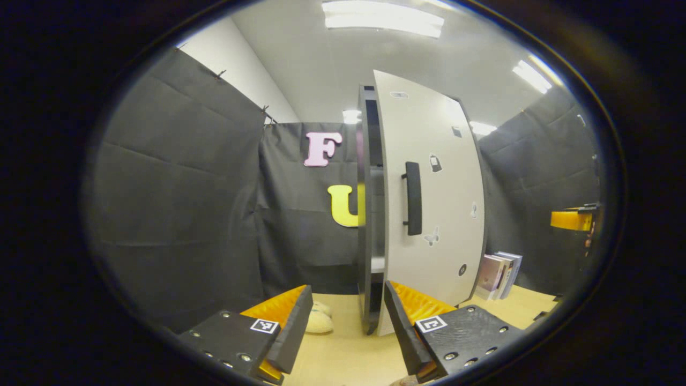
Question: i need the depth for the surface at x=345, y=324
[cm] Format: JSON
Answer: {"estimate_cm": 51.3}

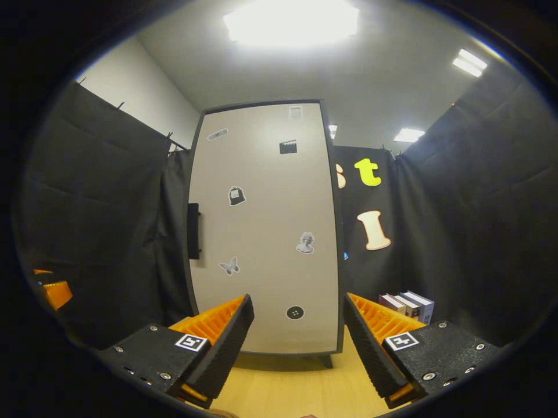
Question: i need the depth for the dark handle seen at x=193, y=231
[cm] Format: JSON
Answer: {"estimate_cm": 39.3}

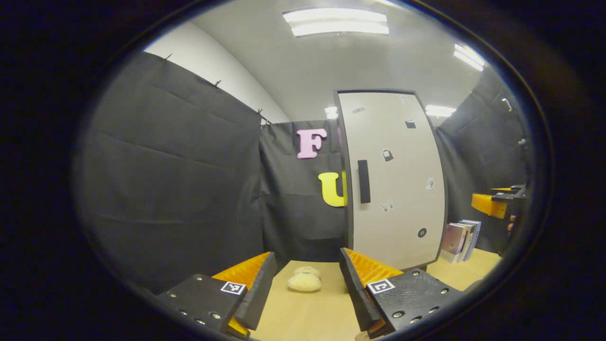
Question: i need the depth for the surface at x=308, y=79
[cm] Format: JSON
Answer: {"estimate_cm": 215.3}

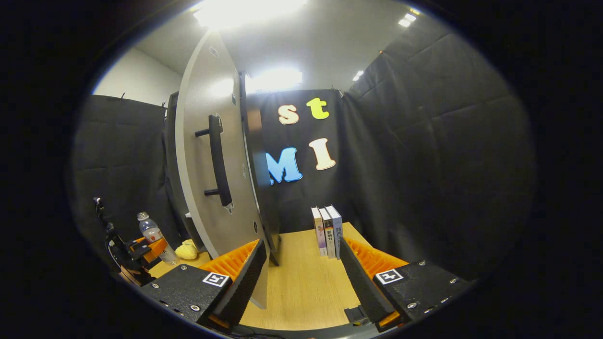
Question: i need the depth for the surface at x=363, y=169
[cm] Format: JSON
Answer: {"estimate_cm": 103.8}

